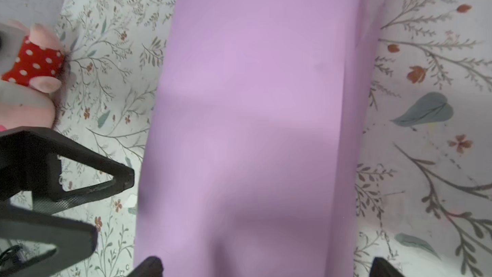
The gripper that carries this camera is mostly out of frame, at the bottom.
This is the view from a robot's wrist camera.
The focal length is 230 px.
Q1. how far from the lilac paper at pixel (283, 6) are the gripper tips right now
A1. 11.3 cm

